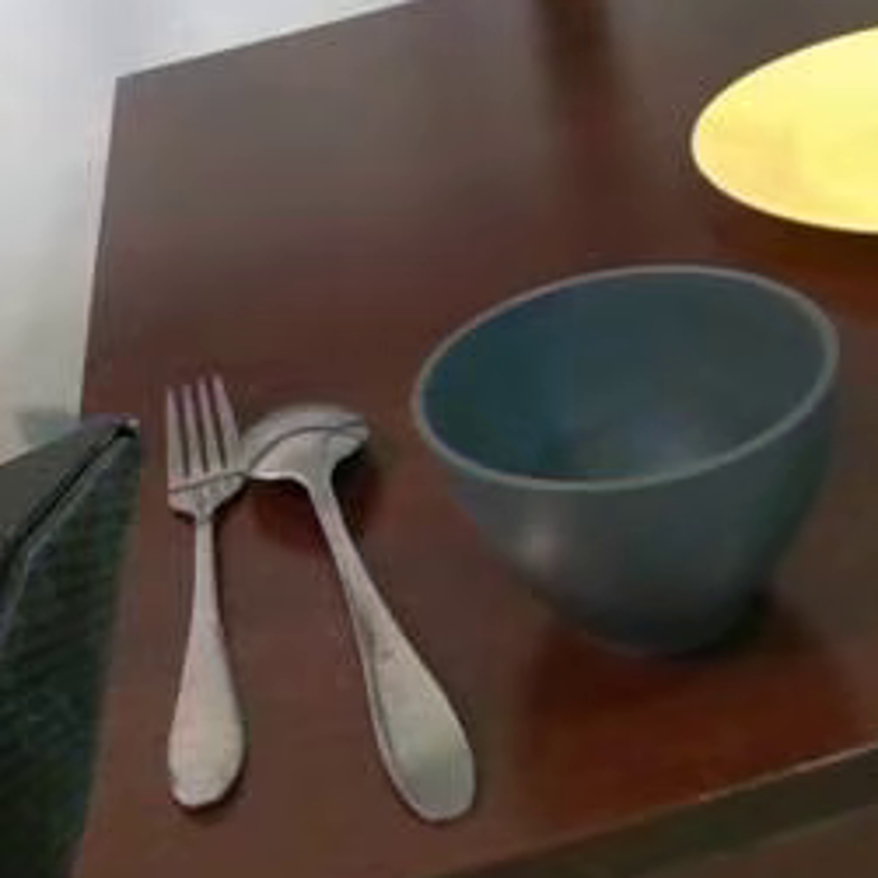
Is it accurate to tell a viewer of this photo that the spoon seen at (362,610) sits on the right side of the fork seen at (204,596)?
Yes.

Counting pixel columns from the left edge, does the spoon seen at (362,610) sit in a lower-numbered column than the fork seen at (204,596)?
No.

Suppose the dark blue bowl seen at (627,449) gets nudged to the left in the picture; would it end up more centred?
Yes.

